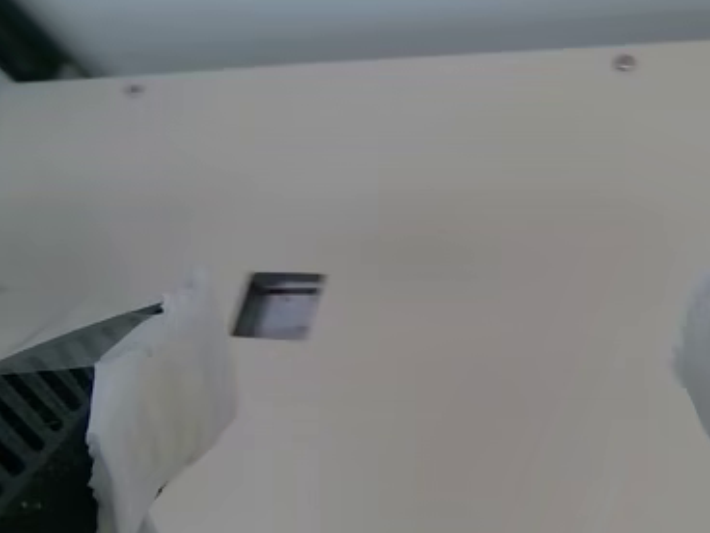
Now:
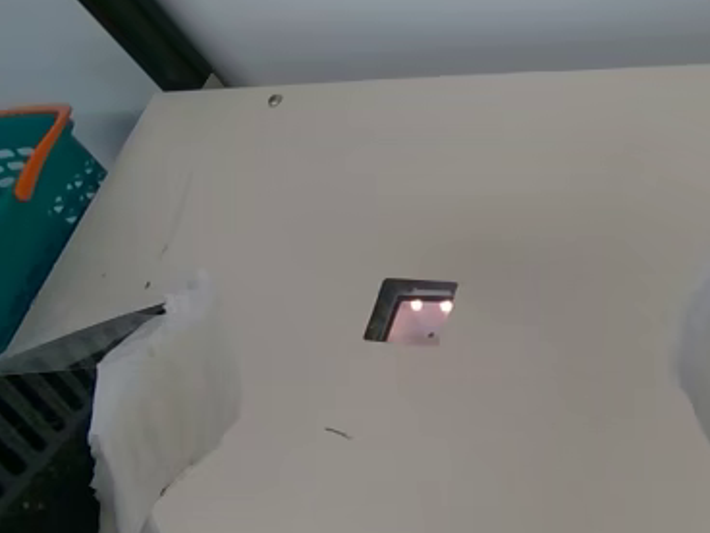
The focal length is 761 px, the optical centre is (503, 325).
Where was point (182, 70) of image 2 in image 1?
[33, 59]
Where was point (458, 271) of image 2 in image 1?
[327, 263]
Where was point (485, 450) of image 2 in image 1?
[358, 442]
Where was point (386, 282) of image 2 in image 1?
[254, 276]
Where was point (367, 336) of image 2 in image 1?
[235, 332]
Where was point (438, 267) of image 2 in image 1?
[308, 260]
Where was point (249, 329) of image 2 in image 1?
hidden
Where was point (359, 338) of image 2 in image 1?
[228, 334]
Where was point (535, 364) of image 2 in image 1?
[405, 353]
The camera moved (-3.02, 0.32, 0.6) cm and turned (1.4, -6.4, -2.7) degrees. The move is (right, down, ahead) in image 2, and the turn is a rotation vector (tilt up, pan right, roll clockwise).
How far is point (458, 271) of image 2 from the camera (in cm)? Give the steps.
In image 1: (327, 263)
Lens distortion: small
Corrected for the turn = (327, 263) rotated by (-1.4, 6.4, 2.7) degrees = (417, 277)
Shift in x = 417 - 458 = -41 px
Pixels from centre = 417 - 503 = -86 px
Depth = (focal length * move right - pixels from centre * move ahead) / shift = (761 * (-3.02) - (-86) * 0.6) / (-41) = (-2298.22 - (-51.6)) / (-41) = -2246.62 / (-41) = 54.8 cm
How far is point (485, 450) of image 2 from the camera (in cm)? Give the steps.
In image 1: (358, 442)
Lens distortion: small
Corrected for the turn = (358, 442) rotated by (-1.4, 6.4, 2.7) degrees = (438, 454)
Shift in x = 438 - 485 = -47 px
Pixels from centre = 438 - 503 = -65 px
Depth = (focal length * move right - pixels from centre * move ahead) / shift = (761 * (-3.02) - (-65) * 0.6) / (-47) = (-2298.22 - (-39)) / (-47) = -2259.22 / (-47) = 48.1 cm
